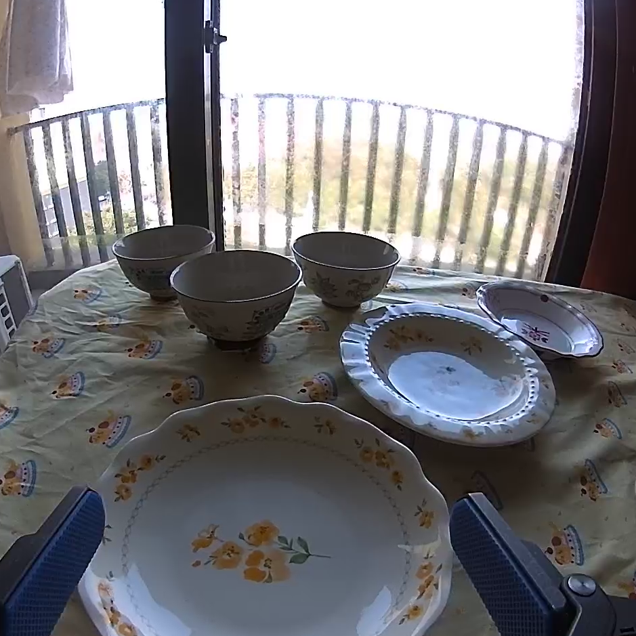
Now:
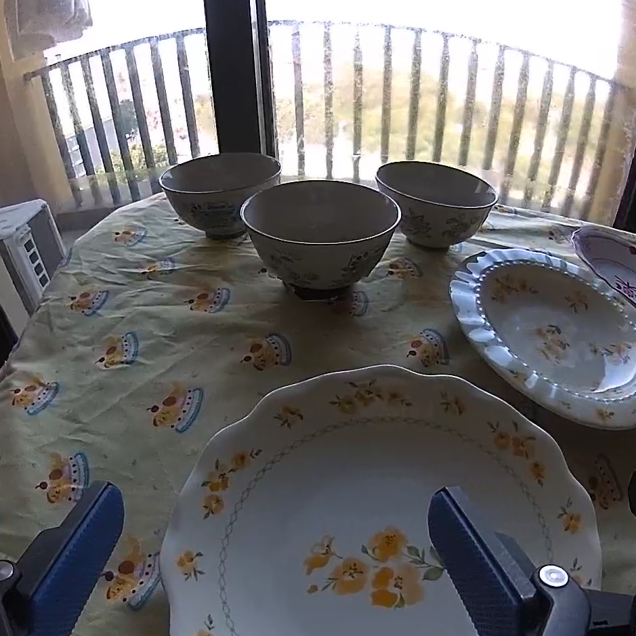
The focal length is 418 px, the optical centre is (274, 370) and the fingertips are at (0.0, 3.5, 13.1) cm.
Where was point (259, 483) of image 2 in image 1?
[163, 481]
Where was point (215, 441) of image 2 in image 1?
[127, 446]
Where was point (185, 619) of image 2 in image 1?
[92, 574]
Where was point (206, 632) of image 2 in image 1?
[106, 583]
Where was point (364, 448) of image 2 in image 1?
[250, 460]
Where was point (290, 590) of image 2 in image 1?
[178, 563]
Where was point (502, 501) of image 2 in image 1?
[367, 503]
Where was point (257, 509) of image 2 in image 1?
[160, 501]
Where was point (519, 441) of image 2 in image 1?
[381, 454]
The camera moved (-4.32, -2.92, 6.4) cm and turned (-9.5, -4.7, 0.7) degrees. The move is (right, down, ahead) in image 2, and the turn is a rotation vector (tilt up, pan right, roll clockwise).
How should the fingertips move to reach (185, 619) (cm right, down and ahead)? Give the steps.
Match in image 1: (92, 574)
Lens distortion: large, but it has little effect on this depth
With the camera's turn undone = (92, 574) rotated by (9.5, 4.7, -0.7) degrees = (143, 491)
Parallax in y = 491 − 619 = -128 px
Pixels from centre = 491 − 370 = 121 px
Depth = (focal length × move down − pixels from centre × move ahead) ÷ parallax = (418 × (-2.92) − 121 × 6.4) ÷ (-128) = (-1220.56 − 774.4) ÷ (-128) = -1994.96 ÷ (-128) = 15.6 cm
Right of the camera ≈ -3.8 cm
Down from the camera ≈ 10.9 cm
From the fingertips = (right, down, depth) − fingertips = (-3.8, 10.9, 15.6) − (0.0, 3.5, 13.1) = (-3.8, 7.4, 2.5) cm
Would the fingertips close on that exact spot? no
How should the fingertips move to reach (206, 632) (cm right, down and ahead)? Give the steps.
Match in image 1: (106, 583)
Lens distortion: large, but it has little effect on this depth
With the camera's turn undone = (106, 583) rotated by (9.5, 4.7, -0.7) degrees = (156, 499)
Parallax in y = 499 − 632 = -133 px
Pixels from centre = 499 − 370 = 129 px
Depth = (focal length × move down − pixels from centre × move ahead) ÷ parallax = (418 × (-2.92) − 129 × 6.4) ÷ (-133) = (-1220.56 − 825.6) ÷ (-133) = -2046.16 ÷ (-133) = 15.4 cm
Right of the camera ≈ -2.9 cm
Down from the camera ≈ 11.4 cm
From the fingertips = (right, down, depth) − fingertips = (-2.9, 11.4, 15.4) − (0.0, 3.5, 13.1) = (-2.9, 7.9, 2.3) cm
Would the fingertips close on that exact spot? no
